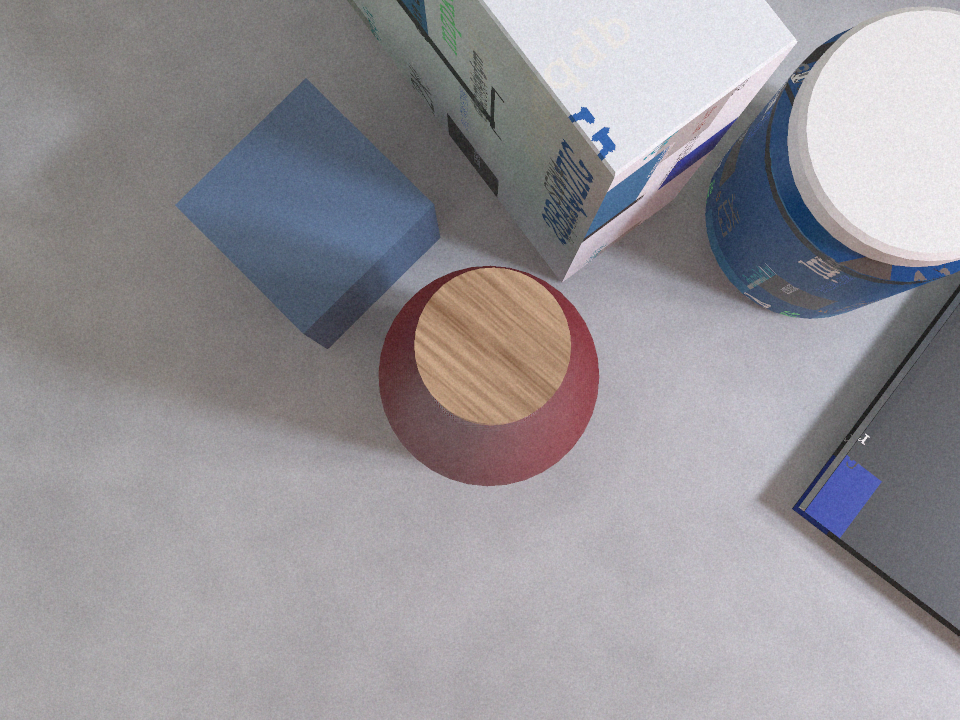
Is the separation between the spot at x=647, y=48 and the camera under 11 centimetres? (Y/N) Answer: N
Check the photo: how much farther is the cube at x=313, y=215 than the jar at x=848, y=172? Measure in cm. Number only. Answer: 6.5
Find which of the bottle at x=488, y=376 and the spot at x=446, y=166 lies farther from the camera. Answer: spot at x=446, y=166
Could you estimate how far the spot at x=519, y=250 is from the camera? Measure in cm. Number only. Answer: 45.6
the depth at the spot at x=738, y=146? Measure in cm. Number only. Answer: 40.7
